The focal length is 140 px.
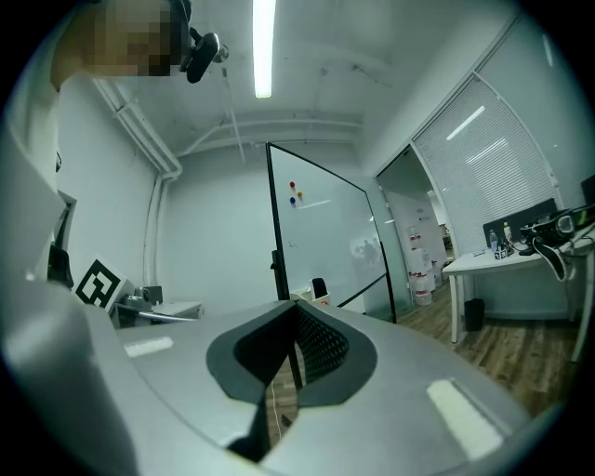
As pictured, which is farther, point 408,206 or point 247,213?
point 408,206

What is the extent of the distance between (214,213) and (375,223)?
85.41 inches

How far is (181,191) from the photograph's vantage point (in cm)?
191.3

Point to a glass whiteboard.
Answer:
(325, 232)

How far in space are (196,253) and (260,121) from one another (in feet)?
7.548

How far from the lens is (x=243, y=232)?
1.944m

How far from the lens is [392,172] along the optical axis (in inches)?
89.32

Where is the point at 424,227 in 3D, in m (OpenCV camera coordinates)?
(2.529, -0.118, 2.290)

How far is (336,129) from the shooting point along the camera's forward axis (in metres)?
2.405

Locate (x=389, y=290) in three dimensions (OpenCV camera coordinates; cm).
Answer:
(89.0, 57.1, 120.1)

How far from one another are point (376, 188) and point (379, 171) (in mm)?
310

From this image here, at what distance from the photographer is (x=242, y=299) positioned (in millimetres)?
1722

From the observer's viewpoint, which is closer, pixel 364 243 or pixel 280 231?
pixel 280 231

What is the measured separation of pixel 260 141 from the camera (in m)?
2.203

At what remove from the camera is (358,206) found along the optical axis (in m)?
1.182

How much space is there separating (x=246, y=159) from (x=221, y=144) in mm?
551

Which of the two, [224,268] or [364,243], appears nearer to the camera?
[364,243]

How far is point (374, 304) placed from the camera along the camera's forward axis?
5.844ft
